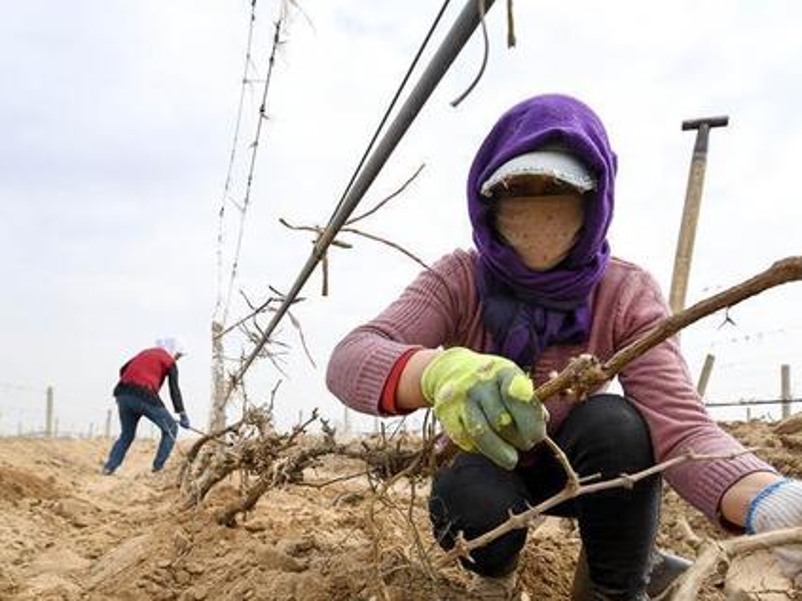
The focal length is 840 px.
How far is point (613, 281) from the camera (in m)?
1.368
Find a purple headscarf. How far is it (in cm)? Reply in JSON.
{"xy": [503, 272], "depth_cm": 134.1}
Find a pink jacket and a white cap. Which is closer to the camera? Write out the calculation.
Pink jacket: at (611, 330), depth ≈ 135.3 cm
White cap: at (543, 167), depth ≈ 120.6 cm
Comparison: 120.6 < 135.3
Closer to the camera: white cap
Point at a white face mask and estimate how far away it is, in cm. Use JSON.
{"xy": [539, 226], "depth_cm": 129.0}
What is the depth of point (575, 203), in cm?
128.6
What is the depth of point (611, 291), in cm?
136.0
